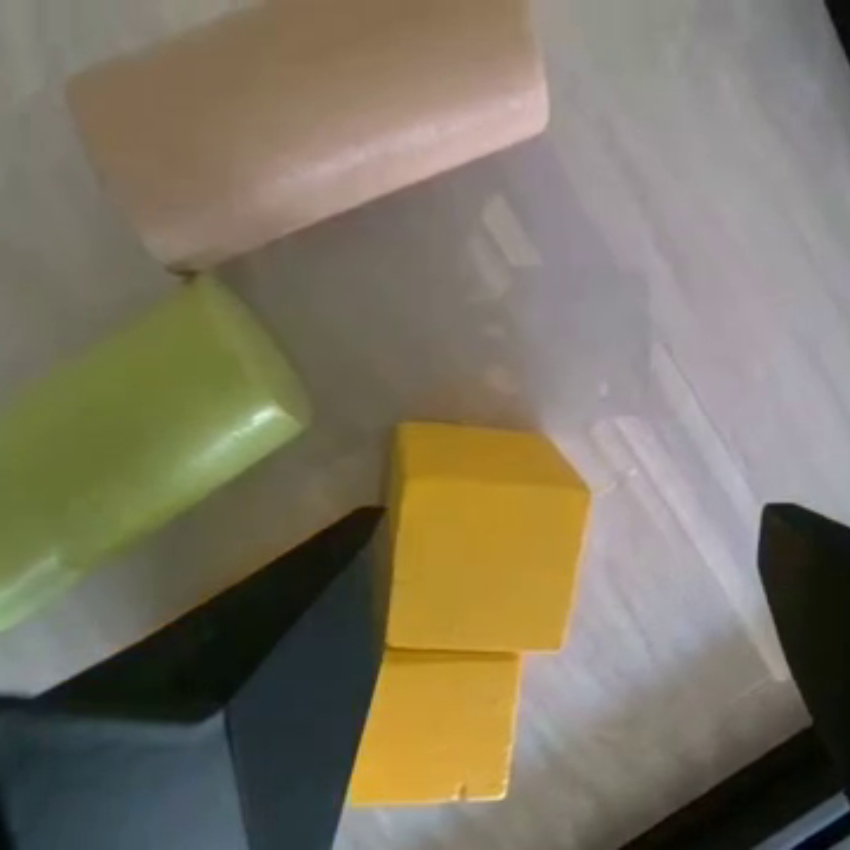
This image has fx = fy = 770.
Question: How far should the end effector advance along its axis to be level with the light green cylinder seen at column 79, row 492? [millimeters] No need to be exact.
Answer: 7

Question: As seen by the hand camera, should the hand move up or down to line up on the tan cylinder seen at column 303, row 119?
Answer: up

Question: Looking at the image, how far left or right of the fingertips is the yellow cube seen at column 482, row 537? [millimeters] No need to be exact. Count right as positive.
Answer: -13

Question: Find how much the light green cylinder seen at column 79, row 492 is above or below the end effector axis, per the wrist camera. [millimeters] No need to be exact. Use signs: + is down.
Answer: -6

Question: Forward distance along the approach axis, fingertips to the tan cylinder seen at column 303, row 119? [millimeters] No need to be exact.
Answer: 18

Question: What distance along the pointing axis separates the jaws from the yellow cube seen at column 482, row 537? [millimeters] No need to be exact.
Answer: 13

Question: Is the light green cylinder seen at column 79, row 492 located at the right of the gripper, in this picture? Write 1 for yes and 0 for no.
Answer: 0

